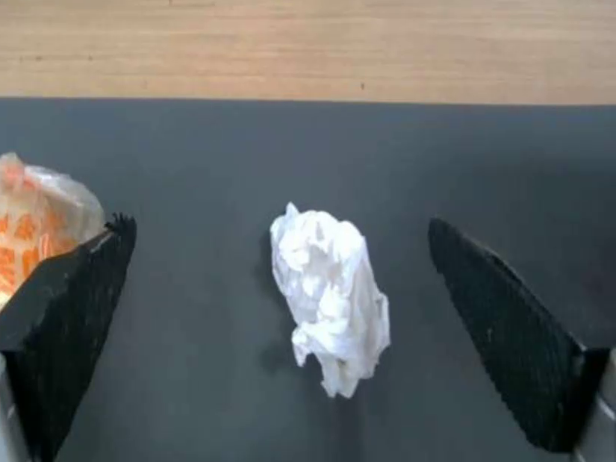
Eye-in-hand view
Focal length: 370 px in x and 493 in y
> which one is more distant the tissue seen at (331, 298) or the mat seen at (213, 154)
mat
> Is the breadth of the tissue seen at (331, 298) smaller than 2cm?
No.
